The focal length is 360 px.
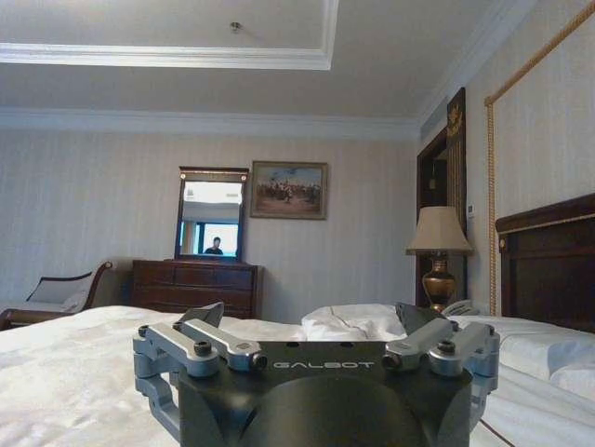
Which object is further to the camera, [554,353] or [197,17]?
[197,17]

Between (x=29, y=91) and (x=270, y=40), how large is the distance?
8.269 ft

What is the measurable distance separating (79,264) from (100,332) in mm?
3085

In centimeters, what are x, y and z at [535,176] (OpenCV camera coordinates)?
(118.4, -24.2, 175.6)

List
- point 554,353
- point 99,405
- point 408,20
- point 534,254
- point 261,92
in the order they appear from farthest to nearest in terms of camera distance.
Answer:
point 261,92 → point 408,20 → point 534,254 → point 554,353 → point 99,405

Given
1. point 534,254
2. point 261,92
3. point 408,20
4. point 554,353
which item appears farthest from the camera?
point 261,92

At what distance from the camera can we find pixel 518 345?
1.151 m

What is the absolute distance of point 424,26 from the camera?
238.8cm

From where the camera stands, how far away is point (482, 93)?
2.360m

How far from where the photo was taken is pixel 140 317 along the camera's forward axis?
1.523 metres

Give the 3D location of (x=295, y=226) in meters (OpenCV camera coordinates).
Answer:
(0.022, 0.006, 3.754)

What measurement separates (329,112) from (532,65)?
2109mm

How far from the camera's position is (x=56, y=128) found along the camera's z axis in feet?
13.012

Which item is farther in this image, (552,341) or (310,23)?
(310,23)

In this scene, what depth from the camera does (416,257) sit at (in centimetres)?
354.9

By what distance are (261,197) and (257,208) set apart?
0.118 m

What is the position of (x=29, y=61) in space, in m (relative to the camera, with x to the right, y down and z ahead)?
(-2.188, -1.362, 2.992)

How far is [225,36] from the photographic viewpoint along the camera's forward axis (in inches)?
108.32

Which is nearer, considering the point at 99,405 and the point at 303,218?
the point at 99,405

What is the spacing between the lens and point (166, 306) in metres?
3.234

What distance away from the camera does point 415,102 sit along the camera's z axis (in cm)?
344.8

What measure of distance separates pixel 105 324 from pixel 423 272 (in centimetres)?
292.4
